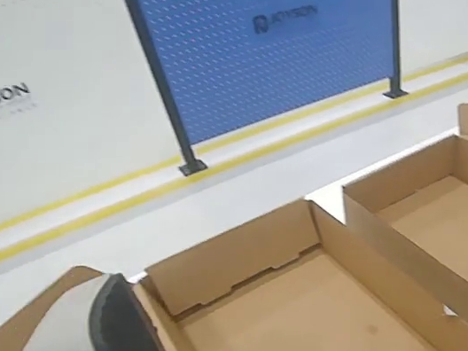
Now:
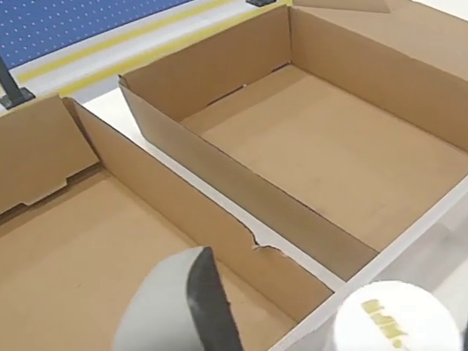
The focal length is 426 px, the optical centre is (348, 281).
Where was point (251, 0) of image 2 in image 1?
[387, 93]
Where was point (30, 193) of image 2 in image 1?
[278, 261]
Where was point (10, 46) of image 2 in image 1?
[195, 127]
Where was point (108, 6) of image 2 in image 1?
[271, 98]
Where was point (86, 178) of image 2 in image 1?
[310, 253]
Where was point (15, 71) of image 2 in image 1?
[196, 146]
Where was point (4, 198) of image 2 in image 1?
[261, 263]
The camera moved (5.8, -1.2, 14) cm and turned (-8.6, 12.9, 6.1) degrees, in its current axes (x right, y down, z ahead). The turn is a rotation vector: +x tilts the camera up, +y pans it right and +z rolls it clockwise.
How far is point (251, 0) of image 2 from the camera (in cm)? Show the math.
In image 1: (387, 93)
Lens distortion: too large to triangulate
Depth ≈ 254.4 cm
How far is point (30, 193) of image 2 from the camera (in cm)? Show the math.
In image 1: (278, 261)
Lens distortion: too large to triangulate
Depth ≈ 35.1 cm
